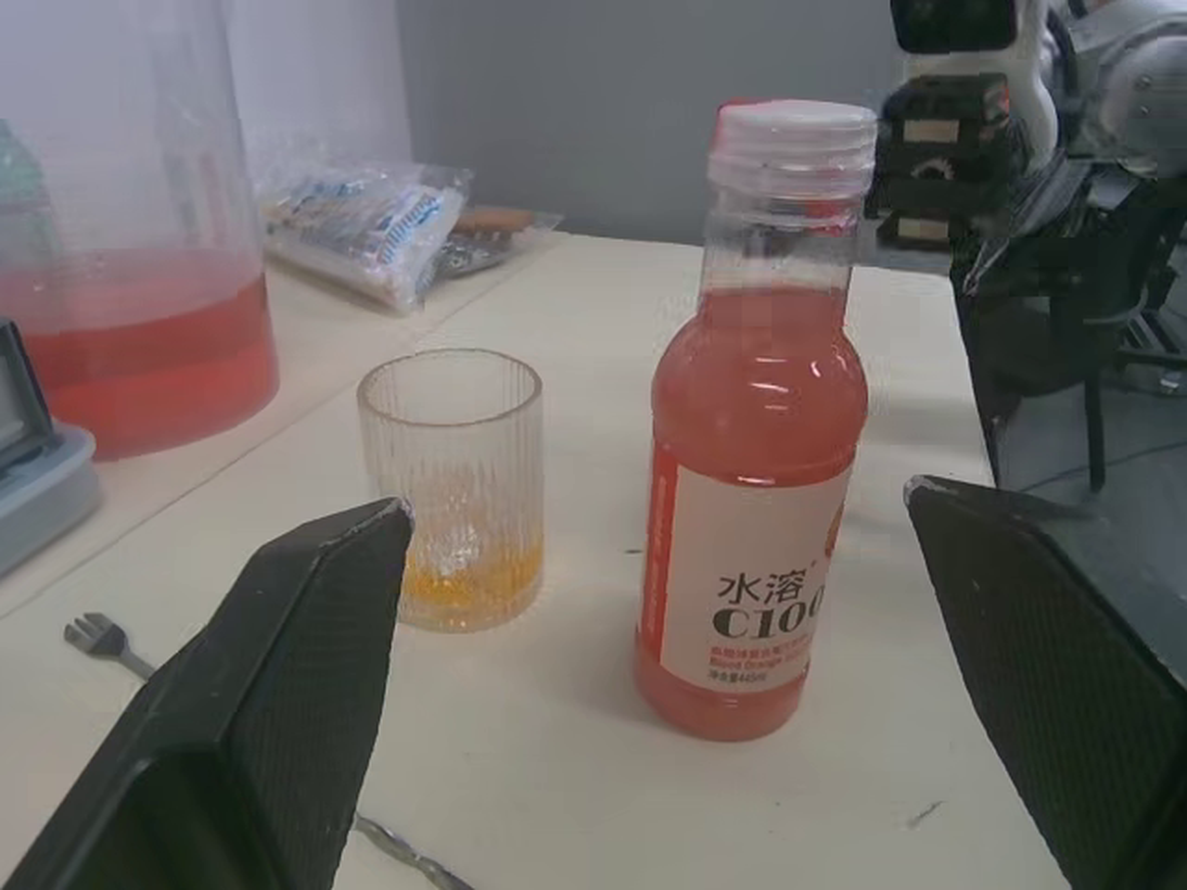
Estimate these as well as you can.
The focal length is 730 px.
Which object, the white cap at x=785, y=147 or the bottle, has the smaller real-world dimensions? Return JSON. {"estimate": "white cap"}
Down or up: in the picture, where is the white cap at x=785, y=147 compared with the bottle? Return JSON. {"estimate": "up"}
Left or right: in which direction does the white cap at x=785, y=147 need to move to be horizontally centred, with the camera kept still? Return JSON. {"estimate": "left"}
